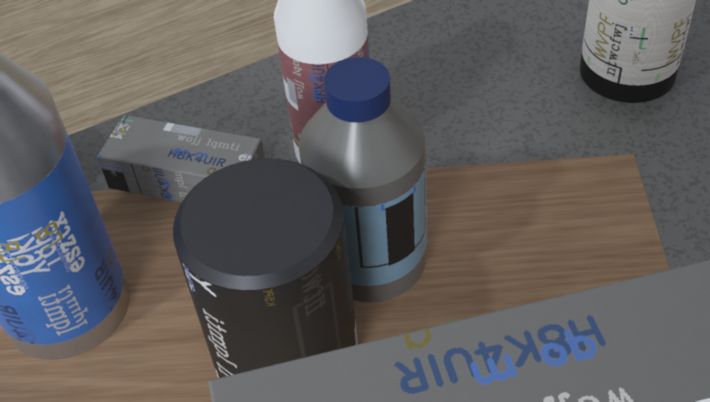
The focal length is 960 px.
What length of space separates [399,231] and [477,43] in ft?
0.720

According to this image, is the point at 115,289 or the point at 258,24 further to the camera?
the point at 258,24

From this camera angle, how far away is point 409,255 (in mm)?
496

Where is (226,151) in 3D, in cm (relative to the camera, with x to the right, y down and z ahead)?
(-7.4, -2.9, 55.4)

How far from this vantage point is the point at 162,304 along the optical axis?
1.709 feet

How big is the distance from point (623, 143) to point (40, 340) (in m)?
0.350

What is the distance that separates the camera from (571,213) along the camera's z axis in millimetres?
544

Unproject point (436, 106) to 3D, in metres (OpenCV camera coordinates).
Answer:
(0.052, -0.060, 0.610)

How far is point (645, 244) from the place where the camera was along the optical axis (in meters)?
0.527

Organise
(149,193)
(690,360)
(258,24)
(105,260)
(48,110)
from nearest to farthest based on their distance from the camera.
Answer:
(690,360) < (48,110) < (105,260) < (149,193) < (258,24)

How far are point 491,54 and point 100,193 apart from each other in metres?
0.268

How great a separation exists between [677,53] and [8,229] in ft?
1.297

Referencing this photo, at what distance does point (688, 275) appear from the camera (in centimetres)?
22.3

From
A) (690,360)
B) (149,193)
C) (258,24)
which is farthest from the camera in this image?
(258,24)

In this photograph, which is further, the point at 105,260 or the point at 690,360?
the point at 105,260

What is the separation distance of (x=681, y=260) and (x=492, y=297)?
0.347 feet

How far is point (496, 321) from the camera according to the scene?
218mm

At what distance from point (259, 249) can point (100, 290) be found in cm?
12.6

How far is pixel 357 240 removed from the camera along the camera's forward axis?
47.4cm

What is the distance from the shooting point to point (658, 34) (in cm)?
56.1

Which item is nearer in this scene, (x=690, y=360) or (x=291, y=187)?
(x=690, y=360)

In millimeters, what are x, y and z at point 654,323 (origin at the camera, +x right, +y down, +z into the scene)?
(67, 27, 215)

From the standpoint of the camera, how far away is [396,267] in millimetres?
496
